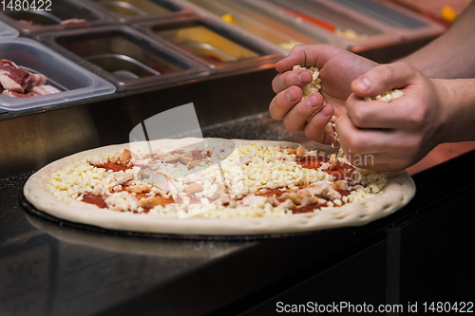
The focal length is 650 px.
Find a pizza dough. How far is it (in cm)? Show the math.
Pixel: (215, 227)
Edges: (27, 198), (400, 207)
Apparent span = sqrt((400 - 27)**2 + (207 - 198)**2) = 373 px
Physical span ~ 36.0 cm
Distance = focal length * physical span / apparent span = 650 * 36.0 / 373 = 62.7 cm
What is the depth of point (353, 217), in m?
0.633
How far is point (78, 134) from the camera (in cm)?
80.7
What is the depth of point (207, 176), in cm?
71.2
